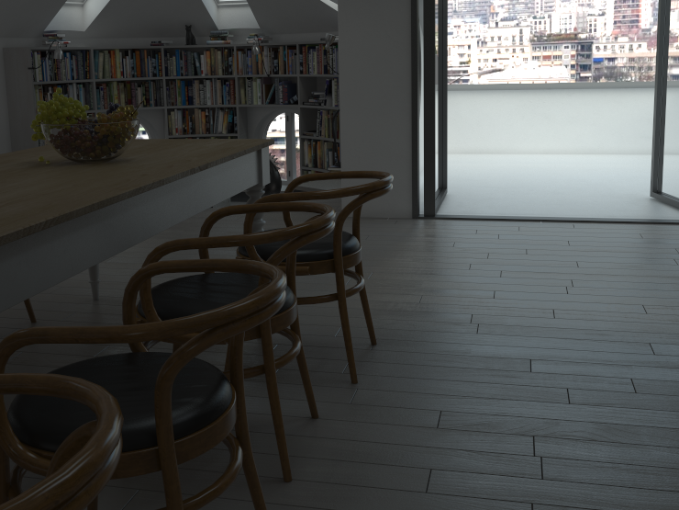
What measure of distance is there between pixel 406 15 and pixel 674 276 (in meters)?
2.54

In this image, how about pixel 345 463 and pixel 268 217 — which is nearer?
pixel 345 463

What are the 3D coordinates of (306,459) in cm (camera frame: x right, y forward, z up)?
(-10, 245, -60)

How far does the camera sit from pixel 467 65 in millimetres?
22262

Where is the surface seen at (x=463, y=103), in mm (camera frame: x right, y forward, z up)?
(1461, 9482, 1779)

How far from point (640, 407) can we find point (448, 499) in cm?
90

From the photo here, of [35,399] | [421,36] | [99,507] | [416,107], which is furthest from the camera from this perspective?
[421,36]

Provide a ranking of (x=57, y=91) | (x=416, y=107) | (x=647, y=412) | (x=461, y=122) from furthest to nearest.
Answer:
1. (x=461, y=122)
2. (x=416, y=107)
3. (x=57, y=91)
4. (x=647, y=412)

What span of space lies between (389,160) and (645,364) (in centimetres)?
305

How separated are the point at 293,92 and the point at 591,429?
818 cm

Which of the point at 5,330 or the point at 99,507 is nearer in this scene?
the point at 99,507

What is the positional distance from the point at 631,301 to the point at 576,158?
17.8ft

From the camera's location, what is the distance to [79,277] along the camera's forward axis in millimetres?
4489

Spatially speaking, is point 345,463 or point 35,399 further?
point 345,463

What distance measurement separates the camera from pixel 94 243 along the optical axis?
2264 mm

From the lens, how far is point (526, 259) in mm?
4692

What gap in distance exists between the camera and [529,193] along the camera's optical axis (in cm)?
685

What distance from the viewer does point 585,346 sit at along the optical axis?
3314mm

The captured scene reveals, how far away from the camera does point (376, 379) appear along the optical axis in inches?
119

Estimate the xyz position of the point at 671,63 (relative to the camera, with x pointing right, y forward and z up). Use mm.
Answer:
(11317, 27546, 6512)

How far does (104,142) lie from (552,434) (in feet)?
5.93

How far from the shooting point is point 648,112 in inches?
357

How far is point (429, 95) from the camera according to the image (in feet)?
18.7
